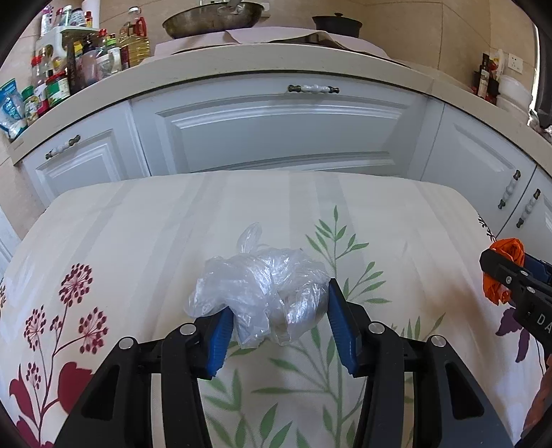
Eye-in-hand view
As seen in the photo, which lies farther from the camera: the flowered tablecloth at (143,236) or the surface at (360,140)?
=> It would be the surface at (360,140).
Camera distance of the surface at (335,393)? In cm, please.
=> Around 9.8 cm.
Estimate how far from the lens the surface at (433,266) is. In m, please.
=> About 0.163 m.
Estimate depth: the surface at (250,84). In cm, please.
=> It's 38.0 cm away.
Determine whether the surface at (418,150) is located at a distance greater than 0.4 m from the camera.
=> yep
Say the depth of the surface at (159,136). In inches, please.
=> The camera is 15.8 in from the surface at (159,136).
